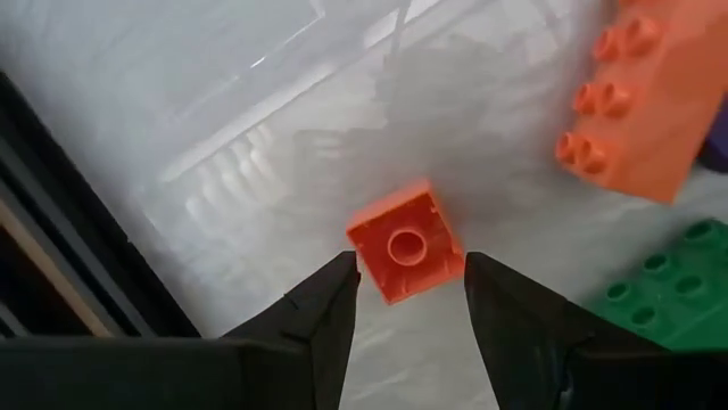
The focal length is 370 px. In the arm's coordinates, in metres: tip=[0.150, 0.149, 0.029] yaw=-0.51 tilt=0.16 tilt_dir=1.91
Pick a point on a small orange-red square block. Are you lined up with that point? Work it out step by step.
Small orange-red square block: at (405, 242)
Spot straight below the gripper: (403, 255)
Error right in the picture ≈ 0.001 m
Error up in the picture ≈ 0.004 m
Picture right, in the arm's axes = (cos(yaw), sin(yaw)) = (cos(-0.51), sin(-0.51)) = (0.873, -0.488)
Picture up, in the arm's axes = (-sin(yaw), cos(yaw)) = (0.488, 0.873)
Move = error right * picture right + error up * picture up = 0.001 * (0.873, -0.488) + 0.004 * (0.488, 0.873) = (0.003, 0.003) m
New position = tip + move = (0.150, 0.149) + (0.003, 0.003) = (0.153, 0.152) m
Length of the move = sqrt(0.003^2 + 0.003^2) = 0.004 m
Lined up (within 0.02 m)? 0.004 < 0.02, so yes
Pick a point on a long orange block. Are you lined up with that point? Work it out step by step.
Long orange block: at (648, 103)
Spot straight below the gripper: (403, 255)
Error right in the picture ≈ 0.064 m
Error up in the picture ≈ 0.050 m
Picture right, in the arm's axes = (cos(yaw), sin(yaw)) = (cos(-0.51), sin(-0.51)) = (0.873, -0.488)
Picture up, in the arm's axes = (-sin(yaw), cos(yaw)) = (0.488, 0.873)
Move = error right * picture right + error up * picture up = 0.064 * (0.873, -0.488) + 0.050 * (0.488, 0.873) = (0.080, 0.012) m
New position = tip + move = (0.150, 0.149) + (0.080, 0.012) = (0.230, 0.161) m
Length of the move = sqrt(0.080^2 + 0.012^2) = 0.081 m
Lined up (within 0.02 m)? 0.081 >= 0.02, so no
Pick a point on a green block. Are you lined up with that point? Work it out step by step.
Green block: at (671, 297)
Spot straight below the gripper: (403, 255)
Error right in the picture ≈ 0.087 m
Error up in the picture ≈ -0.011 m
Picture right, in the arm's axes = (cos(yaw), sin(yaw)) = (cos(-0.51), sin(-0.51)) = (0.873, -0.488)
Picture up, in the arm's axes = (-sin(yaw), cos(yaw)) = (0.488, 0.873)
Move = error right * picture right + error up * picture up = 0.087 * (0.873, -0.488) + (-0.011) * (0.488, 0.873) = (0.071, -0.052) m
New position = tip + move = (0.150, 0.149) + (0.071, -0.052) = (0.221, 0.097) m
Length of the move = sqrt(0.071^2 + (-0.052)^2) = 0.088 m
Lined up (within 0.02 m)? 0.088 >= 0.02, so no
